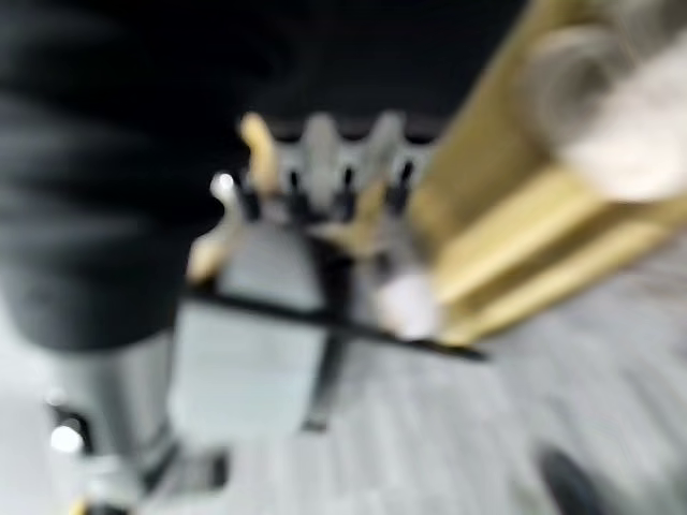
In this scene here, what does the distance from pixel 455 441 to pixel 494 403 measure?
0.445 feet

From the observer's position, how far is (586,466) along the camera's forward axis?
0.589 metres

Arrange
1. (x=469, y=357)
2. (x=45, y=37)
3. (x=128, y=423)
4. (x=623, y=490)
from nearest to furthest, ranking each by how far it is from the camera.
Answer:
1. (x=45, y=37)
2. (x=128, y=423)
3. (x=623, y=490)
4. (x=469, y=357)

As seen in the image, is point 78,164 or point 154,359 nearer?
point 78,164

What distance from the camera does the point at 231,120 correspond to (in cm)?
7.7

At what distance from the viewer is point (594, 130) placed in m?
0.370

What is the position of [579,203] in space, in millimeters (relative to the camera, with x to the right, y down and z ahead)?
(293, -82, 396)

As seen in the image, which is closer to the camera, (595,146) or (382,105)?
(382,105)

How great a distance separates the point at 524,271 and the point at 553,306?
5.26 inches

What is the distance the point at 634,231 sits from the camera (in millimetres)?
518

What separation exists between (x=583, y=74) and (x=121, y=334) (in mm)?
520

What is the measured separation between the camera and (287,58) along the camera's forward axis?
10.3 cm

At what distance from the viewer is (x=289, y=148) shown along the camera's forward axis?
0.110m

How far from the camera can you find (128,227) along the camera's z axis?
8.3 centimetres

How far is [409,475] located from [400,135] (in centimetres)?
89.6

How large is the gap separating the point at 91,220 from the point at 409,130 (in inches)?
4.67

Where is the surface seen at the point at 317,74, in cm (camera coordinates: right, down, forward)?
(-0.3, -6.5, 11.1)

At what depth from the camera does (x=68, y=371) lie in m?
0.112

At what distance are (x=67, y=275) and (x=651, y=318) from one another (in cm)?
79.3

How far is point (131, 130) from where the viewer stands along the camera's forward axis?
6.9 centimetres

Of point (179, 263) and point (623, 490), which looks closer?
point (179, 263)

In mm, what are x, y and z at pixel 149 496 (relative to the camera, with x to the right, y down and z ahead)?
(-141, 176, 269)

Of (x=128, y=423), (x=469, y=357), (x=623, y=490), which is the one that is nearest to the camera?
(x=128, y=423)
